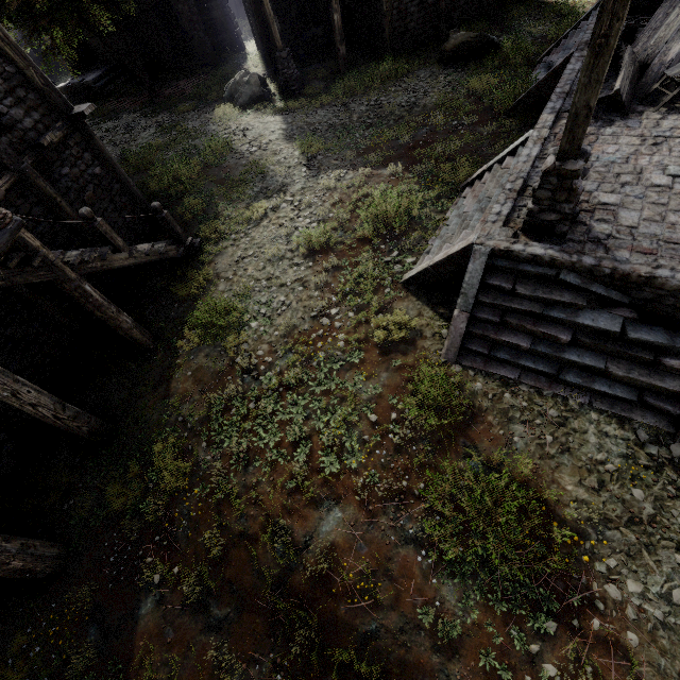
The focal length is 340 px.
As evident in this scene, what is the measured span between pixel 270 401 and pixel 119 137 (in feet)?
57.7

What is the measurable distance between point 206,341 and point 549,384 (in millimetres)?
7593

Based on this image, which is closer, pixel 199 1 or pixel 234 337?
pixel 234 337

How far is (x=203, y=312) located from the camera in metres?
8.54

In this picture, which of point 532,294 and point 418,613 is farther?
point 532,294

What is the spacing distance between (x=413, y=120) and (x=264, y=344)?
1065 centimetres

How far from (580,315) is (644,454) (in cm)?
230

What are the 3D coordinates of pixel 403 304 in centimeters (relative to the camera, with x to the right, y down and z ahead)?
(146, -82, 785)

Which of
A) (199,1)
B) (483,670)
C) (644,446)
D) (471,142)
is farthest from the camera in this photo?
(199,1)

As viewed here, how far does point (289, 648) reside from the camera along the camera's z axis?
203 inches

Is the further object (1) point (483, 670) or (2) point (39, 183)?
(2) point (39, 183)

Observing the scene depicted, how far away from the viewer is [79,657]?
5.55 m

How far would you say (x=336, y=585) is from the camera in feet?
17.0

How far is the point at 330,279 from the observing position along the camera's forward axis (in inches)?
348

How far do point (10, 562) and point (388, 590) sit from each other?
619cm

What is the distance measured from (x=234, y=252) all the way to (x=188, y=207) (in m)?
3.40

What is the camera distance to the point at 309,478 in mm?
6113

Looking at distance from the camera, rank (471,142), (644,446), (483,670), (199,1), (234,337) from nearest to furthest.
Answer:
(483,670), (644,446), (234,337), (471,142), (199,1)

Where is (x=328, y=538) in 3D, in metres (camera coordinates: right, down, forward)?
(-0.18, 3.22, 5.52)

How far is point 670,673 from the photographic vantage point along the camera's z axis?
3938 mm

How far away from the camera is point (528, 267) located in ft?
19.4

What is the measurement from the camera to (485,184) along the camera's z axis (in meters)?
8.52

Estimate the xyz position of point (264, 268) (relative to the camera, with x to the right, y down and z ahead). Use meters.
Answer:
(-2.17, -2.05, 9.73)
